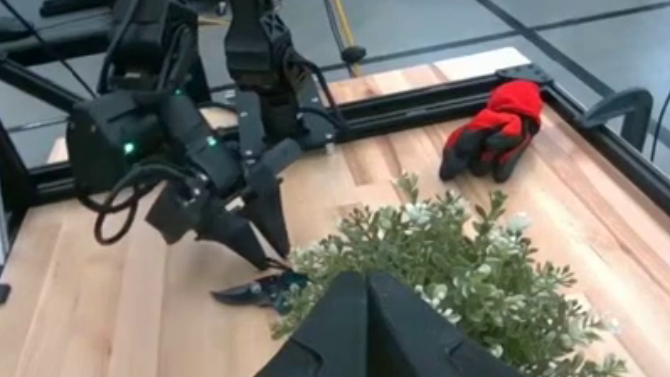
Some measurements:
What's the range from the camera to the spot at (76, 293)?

573 mm

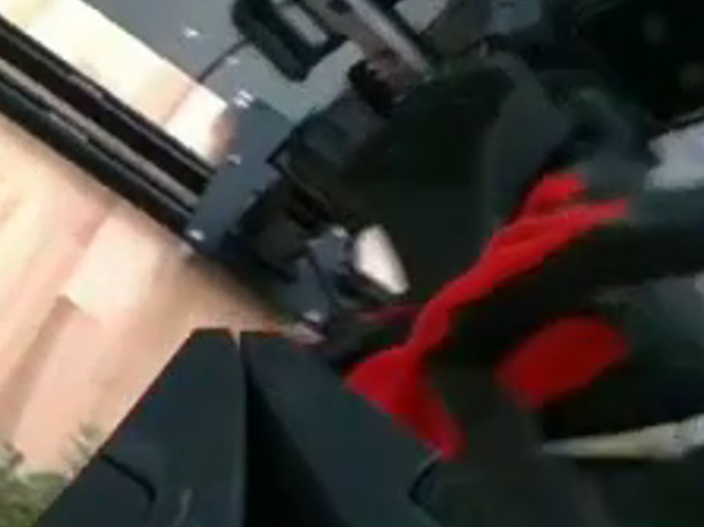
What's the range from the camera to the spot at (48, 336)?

642 mm

